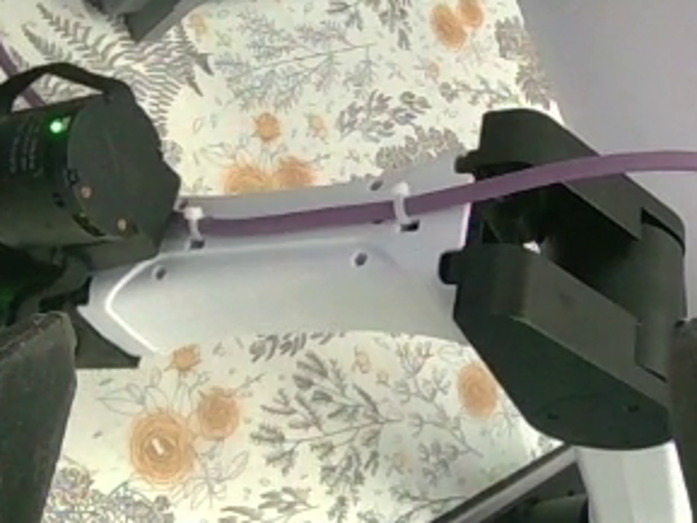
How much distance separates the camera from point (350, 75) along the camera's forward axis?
29.86 inches

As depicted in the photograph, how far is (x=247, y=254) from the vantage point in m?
0.417

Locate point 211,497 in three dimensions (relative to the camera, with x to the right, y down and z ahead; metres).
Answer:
(-0.076, 0.130, 0.587)

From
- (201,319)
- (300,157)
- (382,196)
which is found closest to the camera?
(382,196)

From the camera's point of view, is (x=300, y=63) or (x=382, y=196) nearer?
(x=382, y=196)

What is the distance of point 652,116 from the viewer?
0.930 metres

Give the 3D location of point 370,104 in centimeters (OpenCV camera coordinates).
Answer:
(1.7, -11.7, 76.2)

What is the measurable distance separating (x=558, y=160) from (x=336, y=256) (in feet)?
0.303

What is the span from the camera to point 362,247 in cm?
39.5

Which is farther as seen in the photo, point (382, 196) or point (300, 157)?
point (300, 157)

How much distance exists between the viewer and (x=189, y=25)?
67.1 cm

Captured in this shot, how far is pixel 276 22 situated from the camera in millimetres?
724

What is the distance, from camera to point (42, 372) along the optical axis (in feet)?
0.459

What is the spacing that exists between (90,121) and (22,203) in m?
0.040

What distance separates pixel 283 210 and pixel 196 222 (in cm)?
3.7

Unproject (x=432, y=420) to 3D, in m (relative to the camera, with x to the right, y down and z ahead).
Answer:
(0.058, 0.108, 0.714)

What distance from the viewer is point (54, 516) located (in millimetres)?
527

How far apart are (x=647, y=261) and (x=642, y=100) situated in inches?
21.99

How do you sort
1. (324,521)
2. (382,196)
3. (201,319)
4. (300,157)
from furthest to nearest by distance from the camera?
(300,157) → (324,521) → (201,319) → (382,196)

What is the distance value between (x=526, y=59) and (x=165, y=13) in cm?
40.6

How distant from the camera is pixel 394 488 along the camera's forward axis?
67.6 centimetres

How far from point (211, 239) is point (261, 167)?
25.6cm
